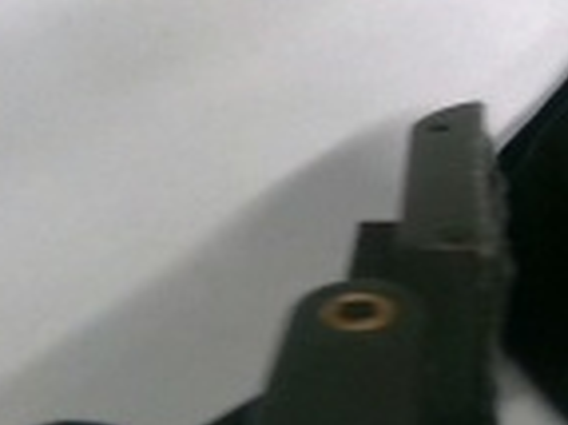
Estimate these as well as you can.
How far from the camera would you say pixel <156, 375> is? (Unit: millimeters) 106 millimeters
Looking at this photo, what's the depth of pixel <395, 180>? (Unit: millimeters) 115 millimeters
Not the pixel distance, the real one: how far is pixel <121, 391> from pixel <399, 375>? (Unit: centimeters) 5.1 centimeters
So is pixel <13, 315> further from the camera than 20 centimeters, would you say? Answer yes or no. No
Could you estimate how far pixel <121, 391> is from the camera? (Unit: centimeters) 10.6 centimeters
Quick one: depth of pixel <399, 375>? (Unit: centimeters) 6.3 centimeters
